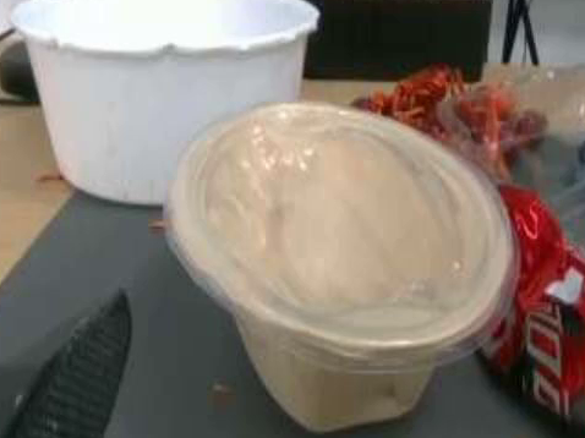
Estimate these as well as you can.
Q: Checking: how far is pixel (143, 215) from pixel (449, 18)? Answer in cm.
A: About 43.1cm.
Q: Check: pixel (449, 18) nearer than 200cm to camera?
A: Yes.
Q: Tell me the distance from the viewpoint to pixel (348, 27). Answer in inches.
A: About 27.0in.
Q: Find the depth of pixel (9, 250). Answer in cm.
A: About 38.0cm.
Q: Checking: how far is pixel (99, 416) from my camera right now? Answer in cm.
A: About 10.6cm.
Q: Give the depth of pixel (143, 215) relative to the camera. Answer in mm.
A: About 411mm.
